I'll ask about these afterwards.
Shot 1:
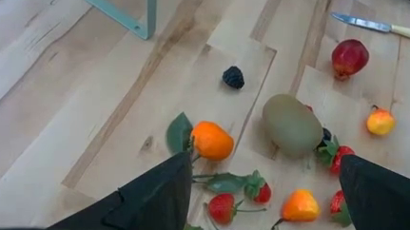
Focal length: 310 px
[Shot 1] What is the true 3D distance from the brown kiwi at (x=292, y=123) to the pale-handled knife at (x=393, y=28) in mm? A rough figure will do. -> 314 mm
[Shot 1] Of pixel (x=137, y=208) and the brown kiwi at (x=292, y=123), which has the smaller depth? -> pixel (x=137, y=208)
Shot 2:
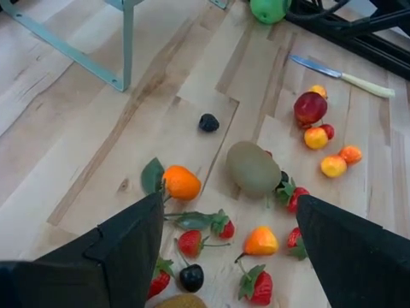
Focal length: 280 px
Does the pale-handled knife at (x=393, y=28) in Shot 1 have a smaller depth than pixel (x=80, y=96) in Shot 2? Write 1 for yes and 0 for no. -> 0
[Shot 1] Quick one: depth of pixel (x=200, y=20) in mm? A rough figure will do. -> 410 mm
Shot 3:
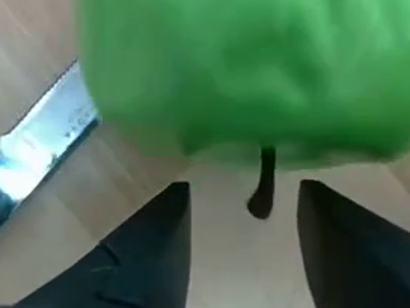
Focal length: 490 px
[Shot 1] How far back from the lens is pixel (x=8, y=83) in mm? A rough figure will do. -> 323 mm
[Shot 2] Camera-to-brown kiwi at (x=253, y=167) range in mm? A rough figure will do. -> 319 mm
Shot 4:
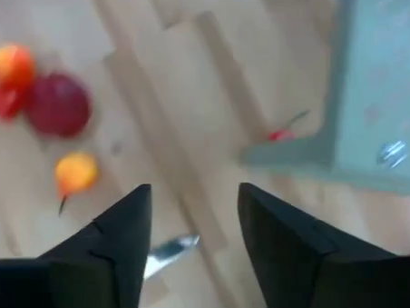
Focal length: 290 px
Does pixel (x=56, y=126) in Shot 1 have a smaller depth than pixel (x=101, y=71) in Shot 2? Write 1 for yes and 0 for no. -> 1
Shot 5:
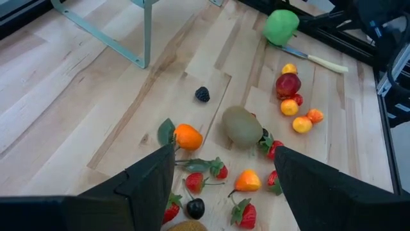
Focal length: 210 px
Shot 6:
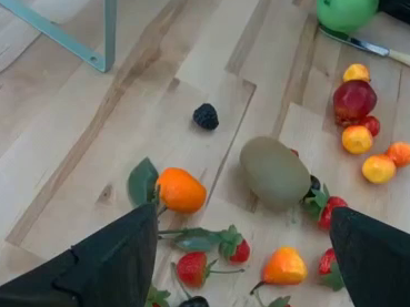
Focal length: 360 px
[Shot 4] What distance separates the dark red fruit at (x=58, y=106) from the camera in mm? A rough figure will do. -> 188 mm
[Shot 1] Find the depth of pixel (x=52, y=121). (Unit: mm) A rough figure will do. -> 311 mm
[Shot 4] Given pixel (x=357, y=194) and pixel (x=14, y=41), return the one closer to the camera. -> pixel (x=14, y=41)
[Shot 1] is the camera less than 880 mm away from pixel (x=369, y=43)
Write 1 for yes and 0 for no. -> 1
